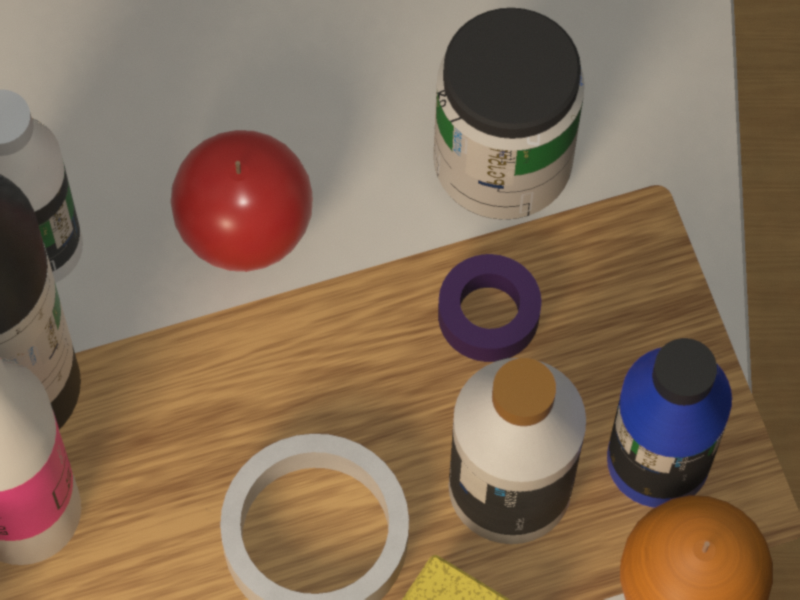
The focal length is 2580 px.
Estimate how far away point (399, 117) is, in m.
1.434
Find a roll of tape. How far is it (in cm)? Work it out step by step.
Pixel: (305, 458)
Edge pixels: (221, 517), (407, 517)
Size in the image = 407 - 221 = 186 px
Real size ≈ 9.5 cm
Depth = focal length * real size / size in the image = 2580 * 9.5 / 186 = 131.8 cm
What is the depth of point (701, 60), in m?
1.449
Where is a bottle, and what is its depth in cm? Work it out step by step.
Pixel: (515, 450)
Edge pixels: (451, 445), (579, 456)
Size in the image = sqrt((579 - 451)^2 + (456 - 445)^2) = 128 px
Real size ≈ 6.4 cm
Depth = focal length * real size / size in the image = 2580 * 6.4 / 128 = 129.0 cm
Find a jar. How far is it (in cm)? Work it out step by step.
Pixel: (507, 113)
Edge pixels: (436, 107), (579, 120)
Size in the image = sqrt((579 - 436)^2 + (120 - 107)^2) = 144 px
Real size ≈ 7.4 cm
Depth = focal length * real size / size in the image = 2580 * 7.4 / 144 = 132.6 cm
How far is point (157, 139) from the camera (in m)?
1.427
